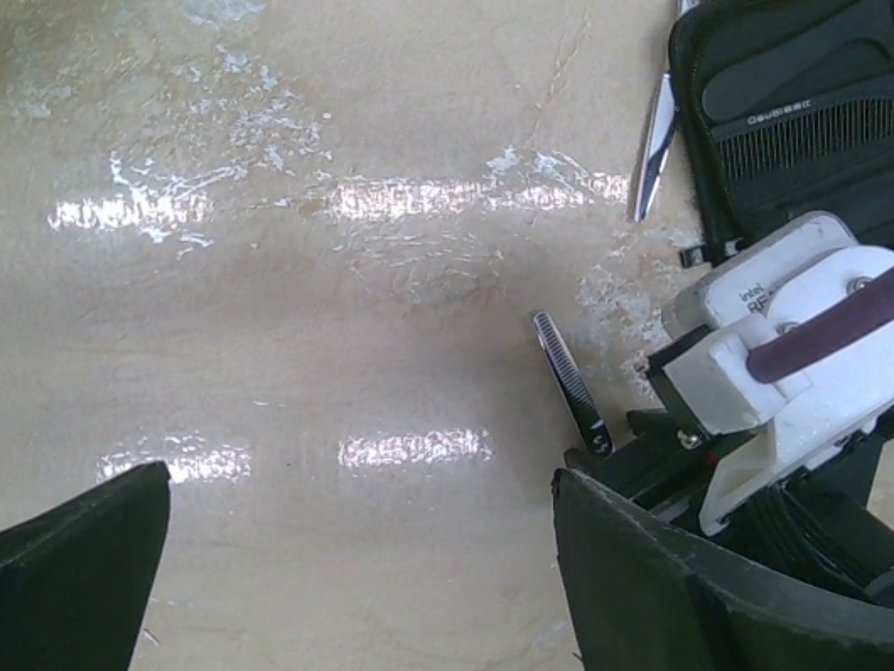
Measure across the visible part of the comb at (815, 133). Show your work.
Real size ≈ 2.8 cm
Endpoints: (805, 100), (823, 160)
Apparent size = √((823 - 805)² + (160 - 100)²) = 63 px
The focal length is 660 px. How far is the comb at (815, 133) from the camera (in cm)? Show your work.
Distance = focal length · real size / apparent size = 660 · 2.8 / 63 = 29.3 cm
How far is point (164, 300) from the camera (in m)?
0.281
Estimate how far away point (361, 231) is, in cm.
28.6
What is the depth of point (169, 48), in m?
0.264
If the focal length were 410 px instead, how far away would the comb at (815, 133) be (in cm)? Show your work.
Distance = focal length · real size / apparent size = 410 · 2.8 / 63 = 18.2 cm
